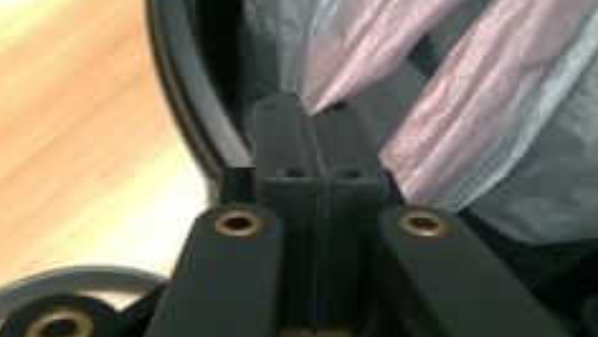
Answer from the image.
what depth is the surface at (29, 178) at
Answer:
That's 38.5cm.
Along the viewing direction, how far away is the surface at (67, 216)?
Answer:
I'd estimate 38.0cm.
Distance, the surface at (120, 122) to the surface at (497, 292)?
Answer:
Around 38.4cm, point to point.
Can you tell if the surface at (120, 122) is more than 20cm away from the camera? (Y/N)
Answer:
Y.
